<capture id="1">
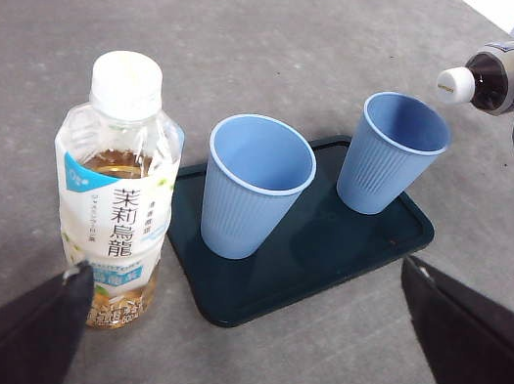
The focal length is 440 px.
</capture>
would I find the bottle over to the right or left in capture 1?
left
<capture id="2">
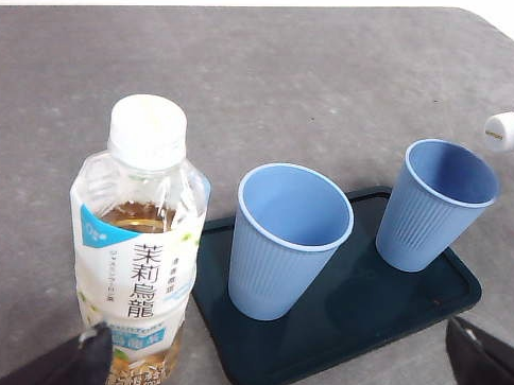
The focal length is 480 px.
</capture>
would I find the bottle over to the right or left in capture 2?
left
